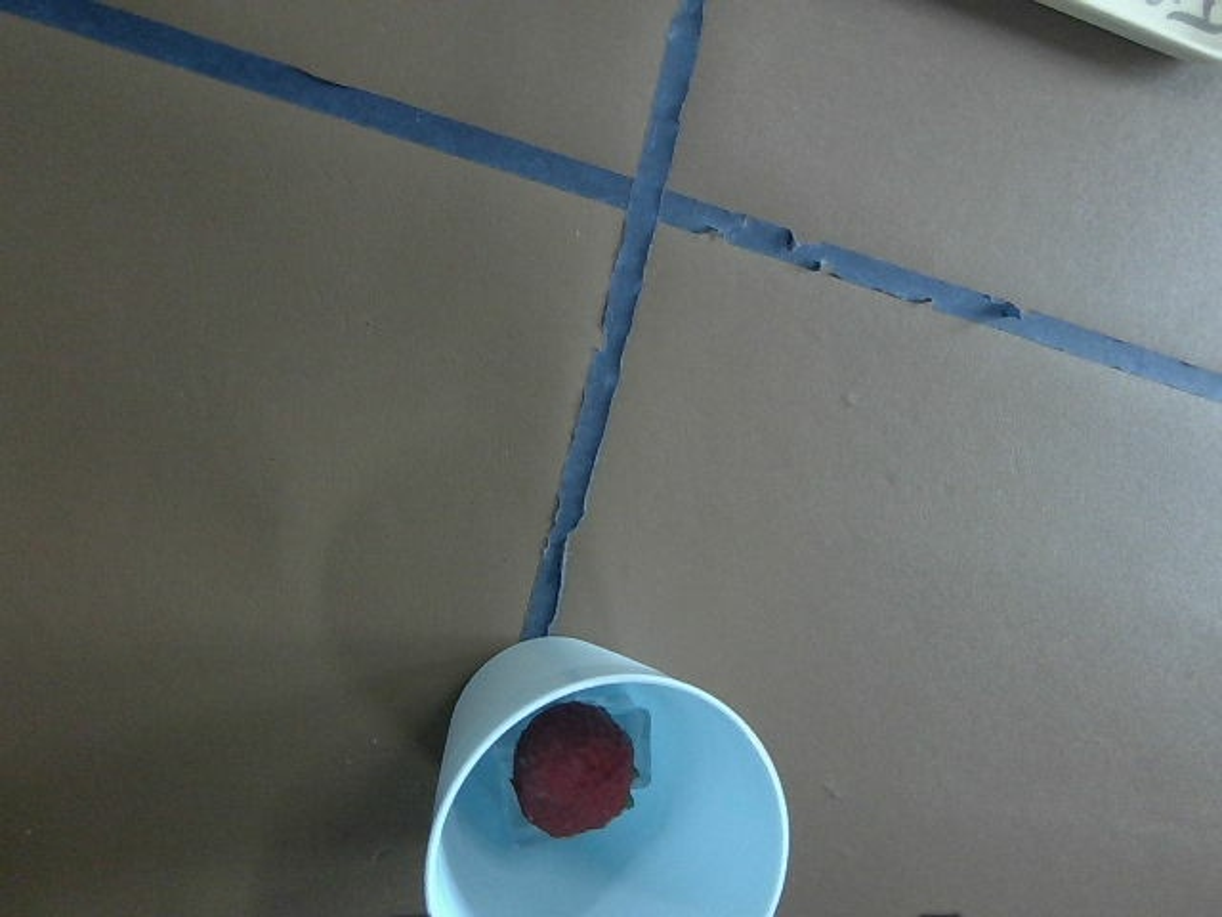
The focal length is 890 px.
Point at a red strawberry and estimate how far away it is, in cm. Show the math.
Pixel: (575, 772)
Edge pixels: (514, 788), (633, 748)
Apparent size = sqrt((633 - 514)^2 + (788 - 748)^2) = 126 px
Real size: about 3.5 cm
Depth = focal length * real size / apparent size = 890 * 3.5 / 126 = 24.7 cm
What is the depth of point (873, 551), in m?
0.286
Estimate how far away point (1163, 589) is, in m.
0.313
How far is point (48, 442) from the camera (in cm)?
23.1
